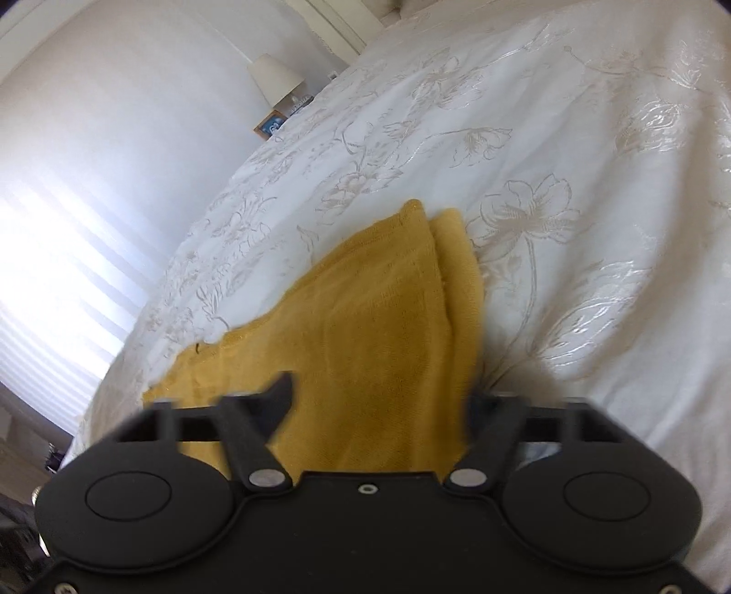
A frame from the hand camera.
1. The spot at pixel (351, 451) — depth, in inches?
5.8in
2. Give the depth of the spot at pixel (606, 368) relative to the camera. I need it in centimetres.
9.9cm
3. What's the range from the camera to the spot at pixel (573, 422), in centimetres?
7.2cm
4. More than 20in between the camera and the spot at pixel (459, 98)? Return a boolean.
False
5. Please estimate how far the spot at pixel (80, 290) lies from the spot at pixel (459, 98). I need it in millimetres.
1590mm
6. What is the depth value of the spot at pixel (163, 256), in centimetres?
131.6cm
